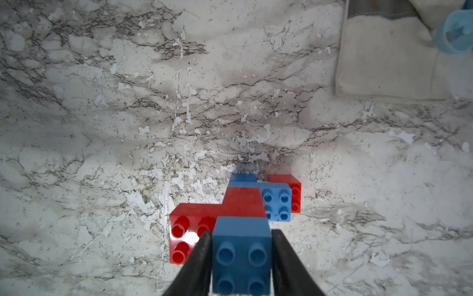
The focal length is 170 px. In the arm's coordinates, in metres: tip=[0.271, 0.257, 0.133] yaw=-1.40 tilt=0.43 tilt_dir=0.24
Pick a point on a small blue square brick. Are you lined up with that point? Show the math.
Small blue square brick: pixel (242, 238)
Spot straight below the gripper: (238, 241)
Error right in the image ≈ 0.003 m
Error up in the image ≈ 0.009 m
Image right, in the arm's axes = (cos(yaw), sin(yaw)) = (cos(-1.40), sin(-1.40)) = (0.170, -0.985)
Image up, in the arm's axes = (-sin(yaw), cos(yaw)) = (0.985, 0.170)
Move = error right × image right + error up × image up = 0.003 × (0.170, -0.985) + 0.009 × (0.985, 0.170) = (0.009, -0.001) m
New position = tip + move = (0.271, 0.257) + (0.009, -0.001) = (0.280, 0.256) m
Distance to move = √(0.009² + (-0.001)²) = 0.009 m
Lined up (within 0.02 m)? 0.009 < 0.02, so yes
